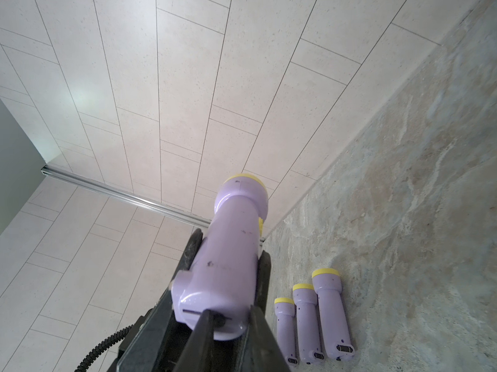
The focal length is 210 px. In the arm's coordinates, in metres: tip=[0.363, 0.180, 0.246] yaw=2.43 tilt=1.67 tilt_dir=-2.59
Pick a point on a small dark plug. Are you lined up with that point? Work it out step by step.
Small dark plug: pixel (219, 321)
Spot straight below the gripper: (229, 316)
Error right in the image ≈ -0.006 m
Error up in the image ≈ 0.004 m
Image right, in the arm's axes = (cos(yaw), sin(yaw)) = (cos(2.43), sin(2.43)) = (-0.757, 0.653)
Image up, in the arm's axes = (-sin(yaw), cos(yaw)) = (-0.653, -0.757)
Move = error right × image right + error up × image up = -0.006 × (-0.757, 0.653) + 0.004 × (-0.653, -0.757) = (0.002, -0.007) m
Target = tip + move = (0.363, 0.180) + (0.002, -0.007) = (0.365, 0.173) m
Distance to move = √(0.002² + (-0.007)²) = 0.007 m
Lined up (within 0.02 m)? 0.007 < 0.02, so yes
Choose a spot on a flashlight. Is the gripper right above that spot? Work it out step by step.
Flashlight: pixel (230, 251)
Spot straight below the gripper: (229, 316)
Error right in the image ≈ 0.019 m
Error up in the image ≈ 0.024 m
Image right, in the arm's axes = (cos(yaw), sin(yaw)) = (cos(2.43), sin(2.43)) = (-0.757, 0.653)
Image up, in the arm's axes = (-sin(yaw), cos(yaw)) = (-0.653, -0.757)
Move = error right × image right + error up × image up = 0.019 × (-0.757, 0.653) + 0.024 × (-0.653, -0.757) = (-0.030, -0.006) m
Target = tip + move = (0.363, 0.180) + (-0.030, -0.006) = (0.333, 0.174) m
Distance to move = √((-0.030)² + (-0.006)²) = 0.031 m
Lined up (within 0.02 m)? 0.031 ≥ 0.02, so no
